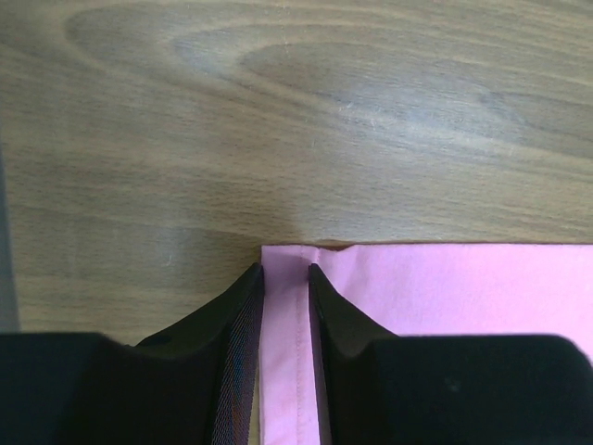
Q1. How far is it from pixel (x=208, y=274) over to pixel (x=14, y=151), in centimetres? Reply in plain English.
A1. Going straight from pixel (x=208, y=274) to pixel (x=14, y=151) covers 8.2 centimetres.

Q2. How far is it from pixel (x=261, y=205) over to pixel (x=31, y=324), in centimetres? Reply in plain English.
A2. Going straight from pixel (x=261, y=205) to pixel (x=31, y=324) covers 10.6 centimetres.

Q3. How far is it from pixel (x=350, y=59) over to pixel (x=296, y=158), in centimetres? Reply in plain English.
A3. Going straight from pixel (x=350, y=59) to pixel (x=296, y=158) covers 4.1 centimetres.

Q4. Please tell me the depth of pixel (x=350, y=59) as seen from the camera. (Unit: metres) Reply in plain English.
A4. Pixel (x=350, y=59) lies at roughly 0.134 metres from the camera.

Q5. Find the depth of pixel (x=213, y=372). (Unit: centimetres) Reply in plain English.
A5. Pixel (x=213, y=372) is at a depth of 6.9 centimetres.

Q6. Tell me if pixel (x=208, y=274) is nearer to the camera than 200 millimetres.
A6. Yes

